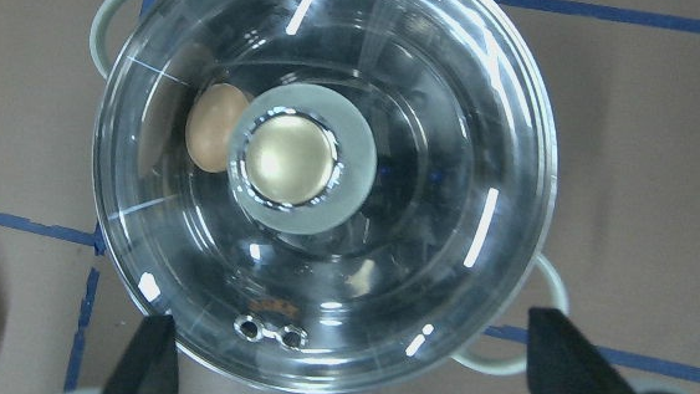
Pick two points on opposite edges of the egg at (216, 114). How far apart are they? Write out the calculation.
Actual size ≈ 5.7 cm
Edges: (198, 166), (227, 84)
Size in the image = √((227 − 198)² + (166 − 84)²) = 87 px
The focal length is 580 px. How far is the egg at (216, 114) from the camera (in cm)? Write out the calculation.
Depth = focal length × actual size ÷ size in the image = 580 × 5.7 ÷ 87 = 38.0 cm
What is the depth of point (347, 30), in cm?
37.2
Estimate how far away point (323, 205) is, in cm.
25.1
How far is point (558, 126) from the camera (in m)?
0.413
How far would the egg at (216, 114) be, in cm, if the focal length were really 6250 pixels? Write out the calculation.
Depth = focal length × actual size ÷ size in the image = 6250 × 5.7 ÷ 87 = 409.5 cm
